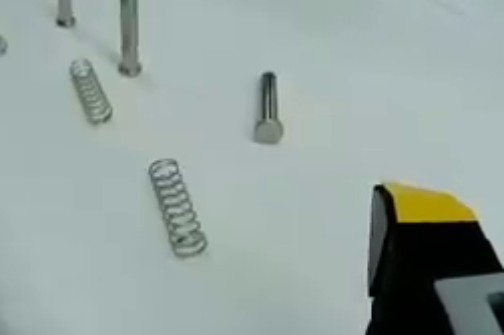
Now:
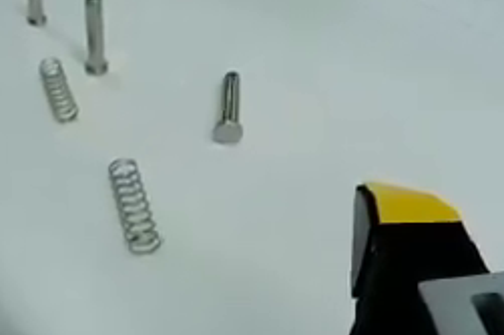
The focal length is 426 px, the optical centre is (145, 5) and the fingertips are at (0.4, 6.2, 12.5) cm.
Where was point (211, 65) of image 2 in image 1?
[244, 66]
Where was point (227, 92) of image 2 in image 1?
[265, 92]
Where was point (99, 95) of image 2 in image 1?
[133, 96]
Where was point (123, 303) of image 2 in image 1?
[167, 308]
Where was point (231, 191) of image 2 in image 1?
[273, 191]
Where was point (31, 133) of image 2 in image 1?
[62, 135]
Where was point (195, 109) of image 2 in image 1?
[233, 109]
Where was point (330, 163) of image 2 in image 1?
[362, 162]
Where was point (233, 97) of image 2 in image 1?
[272, 97]
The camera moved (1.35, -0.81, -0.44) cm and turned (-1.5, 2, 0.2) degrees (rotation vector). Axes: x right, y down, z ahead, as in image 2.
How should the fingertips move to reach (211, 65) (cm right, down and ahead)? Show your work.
Same point in image 1: (244, 66)
Lens distortion: too large to triangulate
Depth ≈ 31.2 cm
Right of the camera = (x - centre x) * depth / focal length = (211 - 145) * 31.2 / 426 = 4.8 cm
Down from the camera = (y - centre y) * depth / focal length = (65 - 5) * 31.2 / 426 = 4.4 cm
From the fingertips = (right, down, depth) - fingertips = (4.8, 4.4, 31.2) - (0.4, 6.2, 12.5) = (4.4, -1.8, 18.7) cm
Would the fingertips close on that exact spot? no
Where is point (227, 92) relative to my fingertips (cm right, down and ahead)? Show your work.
Same point in image 1: (265, 92)
Lens distortion: too large to triangulate
Depth ≈ 27.4 cm
Right of the camera ≈ 5.4 cm
Down from the camera ≈ 5.8 cm
From the fingertips = (right, down, depth) - fingertips = (5.4, 5.8, 27.4) - (0.4, 6.2, 12.5) = (5.0, -0.4, 14.9) cm
Would the fingertips close on that exact spot? no
